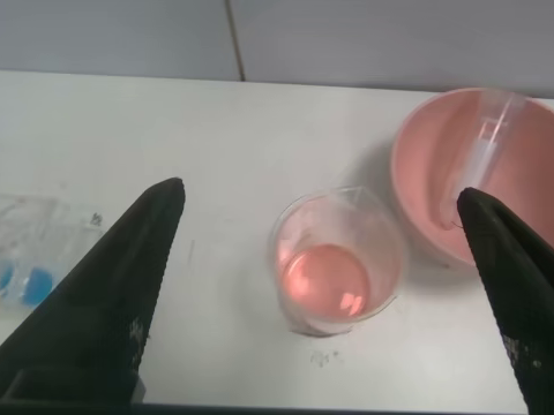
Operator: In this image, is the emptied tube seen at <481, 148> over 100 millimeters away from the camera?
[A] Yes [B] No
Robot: A
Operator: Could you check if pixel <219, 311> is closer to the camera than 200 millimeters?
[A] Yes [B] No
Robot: B
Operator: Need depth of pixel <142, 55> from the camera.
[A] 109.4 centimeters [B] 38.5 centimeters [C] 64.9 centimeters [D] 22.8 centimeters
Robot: B
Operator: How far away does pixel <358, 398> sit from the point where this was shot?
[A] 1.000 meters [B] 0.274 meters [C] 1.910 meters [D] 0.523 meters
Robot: B
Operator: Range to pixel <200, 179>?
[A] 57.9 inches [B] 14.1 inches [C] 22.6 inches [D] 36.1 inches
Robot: B
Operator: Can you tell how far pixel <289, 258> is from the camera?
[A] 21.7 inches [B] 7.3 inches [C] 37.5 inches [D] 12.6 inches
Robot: D
